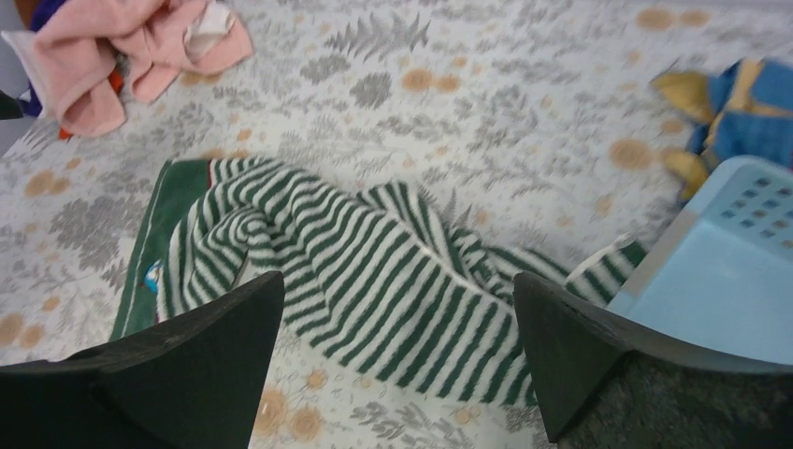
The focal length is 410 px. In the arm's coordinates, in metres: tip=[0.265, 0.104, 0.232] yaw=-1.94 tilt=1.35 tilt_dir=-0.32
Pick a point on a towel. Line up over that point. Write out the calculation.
Towel: at (397, 281)
Going straight down, the gripper lands at: (457, 363)
Offset right in the picture ≈ -0.048 m
Offset up in the picture ≈ 0.071 m
Picture right, in the arm's axes = (cos(yaw), sin(yaw)) = (cos(-1.94), sin(-1.94)) = (-0.361, -0.933)
Picture up, in the arm's axes = (-sin(yaw), cos(yaw)) = (0.933, -0.361)
Move = offset right * picture right + offset up * picture up = -0.048 * (-0.361, -0.933) + 0.071 * (0.933, -0.361) = (0.084, 0.019) m
Target = tip + move = (0.265, 0.104) + (0.084, 0.019) = (0.349, 0.123) m
Distance to move = sqrt(0.084^2 + 0.019^2) = 0.086 m
Already lined up (within 0.02 m)? 0.086 >= 0.02, so no
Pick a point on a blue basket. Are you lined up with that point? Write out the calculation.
Blue basket: at (706, 292)
Going straight down, the gripper lands at: (457, 363)
Offset right in the picture ≈ 0.210 m
Offset up in the picture ≈ 0.053 m
Picture right, in the arm's axes = (cos(yaw), sin(yaw)) = (cos(-1.94), sin(-1.94)) = (-0.361, -0.933)
Picture up, in the arm's axes = (-sin(yaw), cos(yaw)) = (0.933, -0.361)
Move = offset right * picture right + offset up * picture up = 0.210 * (-0.361, -0.933) + 0.053 * (0.933, -0.361) = (-0.026, -0.215) m
Target = tip + move = (0.265, 0.104) + (-0.026, -0.215) = (0.239, -0.111) m
Distance to move = sqrt((-0.026)^2 + (-0.215)^2) = 0.217 m
Lined up (within 0.02 m)? 0.217 >= 0.02, so no
